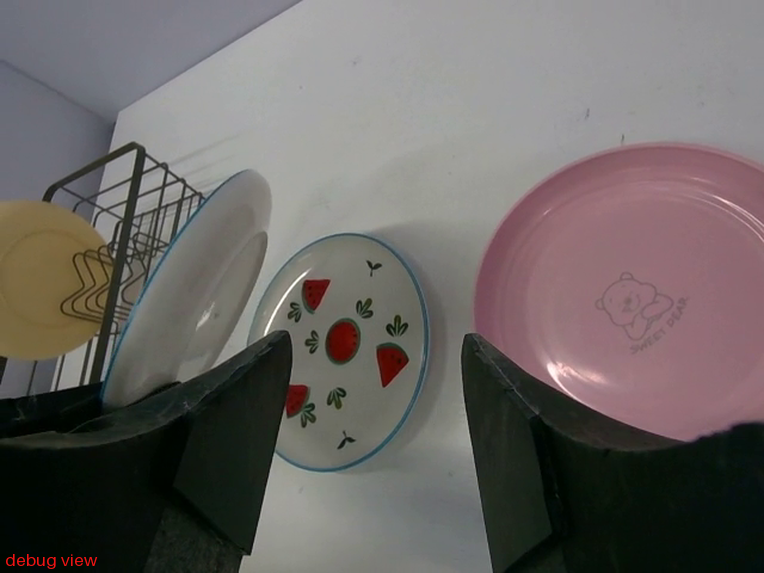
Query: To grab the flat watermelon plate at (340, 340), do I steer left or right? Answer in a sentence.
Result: In this image, the flat watermelon plate at (340, 340) sits on the gripper's left.
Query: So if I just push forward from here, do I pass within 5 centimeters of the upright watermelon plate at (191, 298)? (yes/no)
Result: no
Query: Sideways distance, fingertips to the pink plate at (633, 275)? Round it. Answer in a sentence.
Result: Measured sideways from the fingers, the position of the pink plate at (633, 275) is 16 centimeters right.
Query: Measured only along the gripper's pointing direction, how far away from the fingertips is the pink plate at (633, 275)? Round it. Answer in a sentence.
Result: Along the gripper's pointing direction, the pink plate at (633, 275) lies ahead of the fingertips by 12 centimeters.
